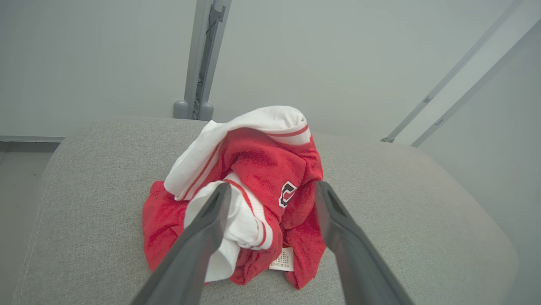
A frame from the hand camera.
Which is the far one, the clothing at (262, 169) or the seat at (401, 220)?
seat

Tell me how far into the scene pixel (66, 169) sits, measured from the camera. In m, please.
0.217

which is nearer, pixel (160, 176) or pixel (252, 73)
pixel (160, 176)

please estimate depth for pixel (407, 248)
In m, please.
0.304

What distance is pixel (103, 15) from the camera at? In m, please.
0.410

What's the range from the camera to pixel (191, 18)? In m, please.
0.472

